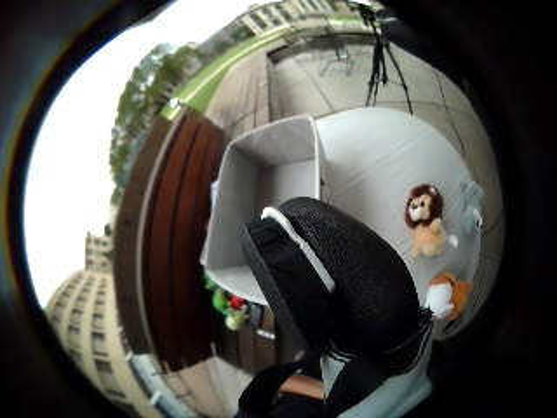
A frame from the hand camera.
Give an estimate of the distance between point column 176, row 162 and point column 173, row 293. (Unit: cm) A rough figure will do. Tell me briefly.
About 103 cm, straight-line.
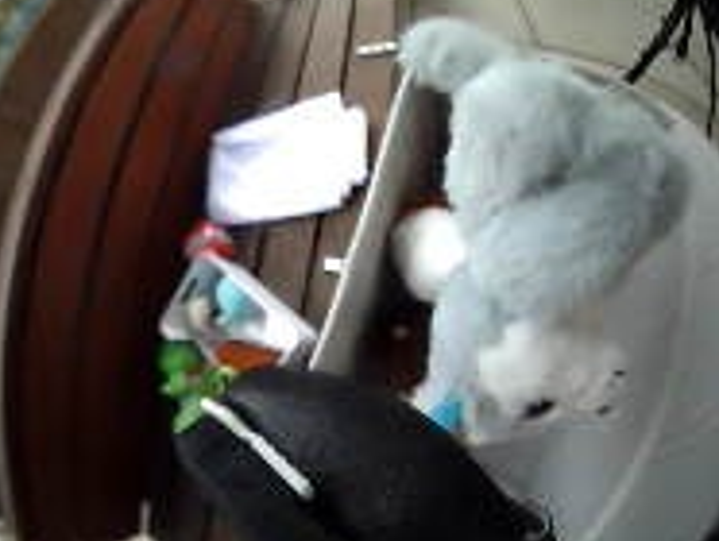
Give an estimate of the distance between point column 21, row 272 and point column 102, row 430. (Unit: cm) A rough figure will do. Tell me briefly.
About 56 cm, straight-line.
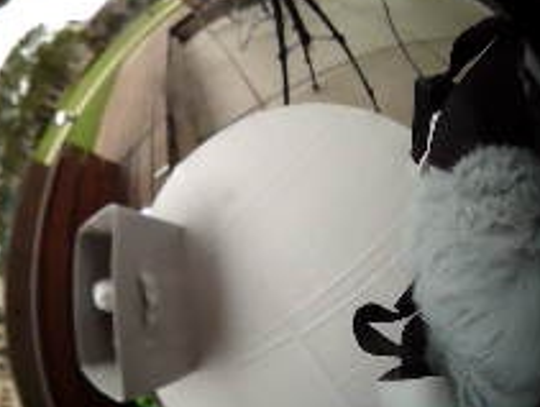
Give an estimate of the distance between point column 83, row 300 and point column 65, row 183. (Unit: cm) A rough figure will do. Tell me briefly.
About 107 cm, straight-line.
